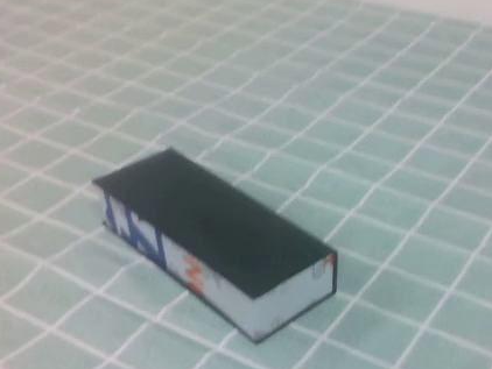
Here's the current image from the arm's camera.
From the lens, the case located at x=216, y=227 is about 45 centimetres away.
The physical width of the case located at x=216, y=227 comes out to 7 centimetres.
